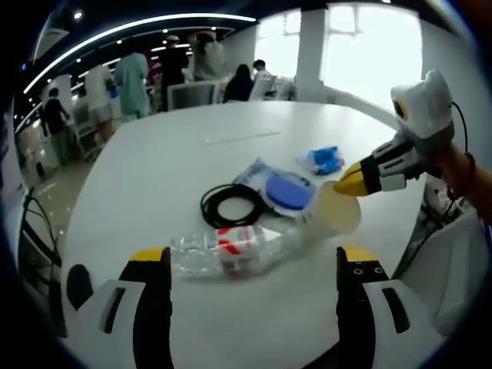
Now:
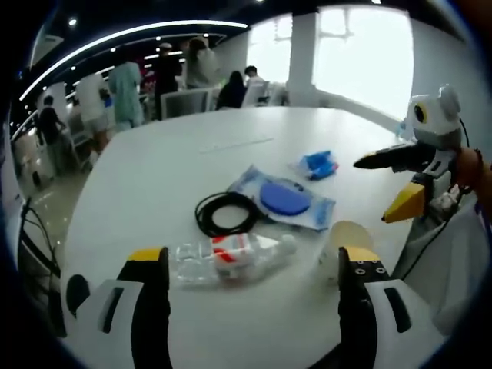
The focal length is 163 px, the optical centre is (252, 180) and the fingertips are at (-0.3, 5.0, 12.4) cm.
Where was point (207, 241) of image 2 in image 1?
[213, 233]
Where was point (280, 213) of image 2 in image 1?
[286, 206]
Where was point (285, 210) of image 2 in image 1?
[291, 203]
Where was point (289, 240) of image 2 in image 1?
[294, 234]
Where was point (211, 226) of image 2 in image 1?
[216, 217]
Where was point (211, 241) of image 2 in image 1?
[216, 232]
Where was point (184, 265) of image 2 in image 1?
[188, 256]
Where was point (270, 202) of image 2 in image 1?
[276, 195]
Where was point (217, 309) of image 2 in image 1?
[220, 302]
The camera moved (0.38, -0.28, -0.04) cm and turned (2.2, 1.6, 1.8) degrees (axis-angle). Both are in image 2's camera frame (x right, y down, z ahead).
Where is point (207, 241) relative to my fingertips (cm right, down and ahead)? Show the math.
Match in image 1: (213, 233)
Lens distortion: small
Corrected for the turn = (213, 233) rotated by (-2.2, -1.6, -1.8) degrees = (209, 242)
Disparity in x = 209 − 207 = 2 px, too small to triangulate
Depth ≈ 19.2 cm
Right of the camera ≈ -5.6 cm
Down from the camera ≈ 7.8 cm
Offset = (right, down, depth) − fingertips = (-5.6, 7.8, 19.2) − (-0.3, 5.0, 12.4) = (-5.3, 2.8, 6.8) cm
Would the fingertips close on that exact spot? no
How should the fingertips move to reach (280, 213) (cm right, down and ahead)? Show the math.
Match in image 1: (286, 206)
Lens distortion: small
Corrected for the turn = (286, 206) rotated by (-2.2, -1.6, -1.8) degrees = (282, 211)
Disparity in x = 282 − 280 = 2 px, too small to triangulate
Depth ≈ 29.9 cm
Right of the camera ≈ 5.4 cm
Down from the camera ≈ 6.1 cm
Offset = (right, down, depth) − fingertips = (5.4, 6.1, 29.9) − (-0.3, 5.0, 12.4) = (5.7, 1.1, 17.5) cm
Would the fingertips close on that exact spot? no
